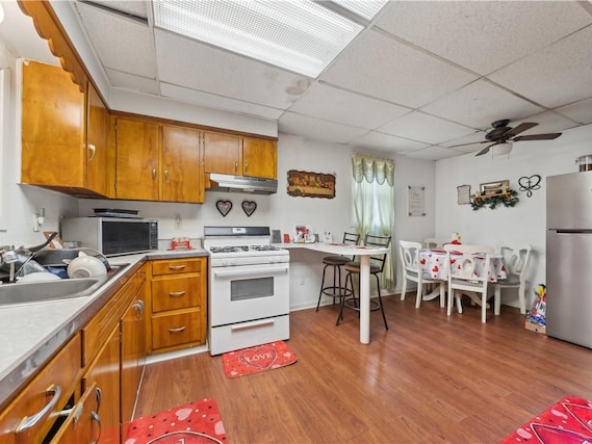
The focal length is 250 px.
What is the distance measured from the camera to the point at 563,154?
328 centimetres

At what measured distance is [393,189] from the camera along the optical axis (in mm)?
4254

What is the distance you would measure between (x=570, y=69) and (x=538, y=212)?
214cm

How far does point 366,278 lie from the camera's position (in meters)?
2.44

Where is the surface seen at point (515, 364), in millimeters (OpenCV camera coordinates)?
(1845, 1204, 2169)

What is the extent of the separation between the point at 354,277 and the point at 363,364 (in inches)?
70.8

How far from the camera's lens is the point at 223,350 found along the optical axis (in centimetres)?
224

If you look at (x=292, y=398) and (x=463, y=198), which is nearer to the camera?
(x=292, y=398)

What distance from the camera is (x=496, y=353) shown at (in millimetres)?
2344

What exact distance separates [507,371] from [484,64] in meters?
2.41

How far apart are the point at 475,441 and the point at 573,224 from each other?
244 centimetres

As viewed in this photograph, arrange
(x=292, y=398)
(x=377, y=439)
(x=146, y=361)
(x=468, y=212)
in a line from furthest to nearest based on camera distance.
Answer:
1. (x=468, y=212)
2. (x=146, y=361)
3. (x=292, y=398)
4. (x=377, y=439)

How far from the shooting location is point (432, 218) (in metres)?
4.80

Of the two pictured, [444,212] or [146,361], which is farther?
[444,212]

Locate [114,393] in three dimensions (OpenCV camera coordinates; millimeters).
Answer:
(-826, 780, 1097)

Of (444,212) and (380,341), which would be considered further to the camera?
(444,212)

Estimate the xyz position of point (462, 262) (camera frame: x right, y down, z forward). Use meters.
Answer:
(2.10, 0.52, 3.23)

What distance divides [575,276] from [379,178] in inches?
95.1

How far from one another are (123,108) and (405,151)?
12.8 feet

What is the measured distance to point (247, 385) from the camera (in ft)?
6.03

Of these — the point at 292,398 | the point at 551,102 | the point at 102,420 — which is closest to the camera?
the point at 102,420

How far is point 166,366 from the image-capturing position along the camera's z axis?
2047 mm

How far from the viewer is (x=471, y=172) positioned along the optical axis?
167 inches
